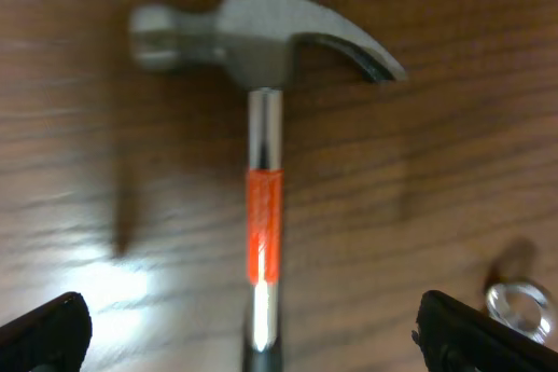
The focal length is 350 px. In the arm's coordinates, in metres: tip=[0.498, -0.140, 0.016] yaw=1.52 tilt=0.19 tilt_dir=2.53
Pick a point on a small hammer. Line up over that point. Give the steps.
Small hammer: pixel (266, 173)
Spot straight below the gripper: (239, 278)
Offset right in the image ≈ 0.007 m
Offset up in the image ≈ 0.038 m
Image right, in the arm's axes = (cos(yaw), sin(yaw)) = (cos(1.52), sin(1.52)) = (0.051, 0.999)
Image up, in the arm's axes = (-sin(yaw), cos(yaw)) = (-0.999, 0.051)
Move = offset right · image right + offset up · image up = 0.007 · (0.051, 0.999) + 0.038 · (-0.999, 0.051) = (-0.038, 0.009) m
Goal = tip + move = (0.498, -0.140) + (-0.038, 0.009) = (0.460, -0.131) m
Length of the move = √((-0.038)² + 0.009²) = 0.039 m
Lined up already (within 0.02 m)? 0.039 ≥ 0.02, so no
